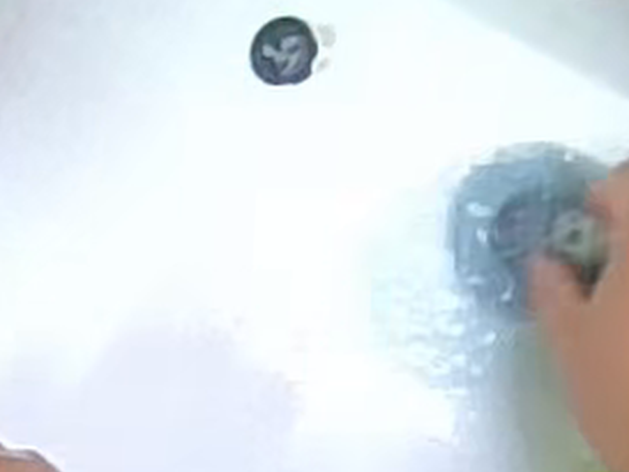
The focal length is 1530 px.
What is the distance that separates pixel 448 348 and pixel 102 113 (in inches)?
7.08

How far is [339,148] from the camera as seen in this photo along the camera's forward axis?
2.063 feet

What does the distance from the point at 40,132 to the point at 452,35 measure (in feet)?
0.574

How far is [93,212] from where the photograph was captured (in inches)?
22.86

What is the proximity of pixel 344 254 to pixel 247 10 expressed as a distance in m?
0.109

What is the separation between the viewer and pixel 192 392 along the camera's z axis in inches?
23.98

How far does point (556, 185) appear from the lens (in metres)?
0.652

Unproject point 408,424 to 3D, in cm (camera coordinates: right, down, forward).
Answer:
(3.8, 7.8, 64.3)

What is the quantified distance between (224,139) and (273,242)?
4.8cm

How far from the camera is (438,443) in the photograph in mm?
644

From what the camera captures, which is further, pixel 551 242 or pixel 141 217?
pixel 551 242

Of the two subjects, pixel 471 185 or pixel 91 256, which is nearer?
pixel 91 256

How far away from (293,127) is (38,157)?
0.364 ft

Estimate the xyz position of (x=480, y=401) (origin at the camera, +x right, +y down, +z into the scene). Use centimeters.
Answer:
(6.8, 6.9, 65.0)

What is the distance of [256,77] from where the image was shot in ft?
1.983

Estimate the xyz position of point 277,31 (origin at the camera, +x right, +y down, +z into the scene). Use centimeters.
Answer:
(-1.5, -7.9, 60.3)

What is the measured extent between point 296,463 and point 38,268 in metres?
0.138

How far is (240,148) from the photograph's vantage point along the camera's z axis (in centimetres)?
61.0

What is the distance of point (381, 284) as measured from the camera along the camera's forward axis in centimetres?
64.2

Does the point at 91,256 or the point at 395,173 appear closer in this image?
the point at 91,256

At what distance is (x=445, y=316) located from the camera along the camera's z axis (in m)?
0.650
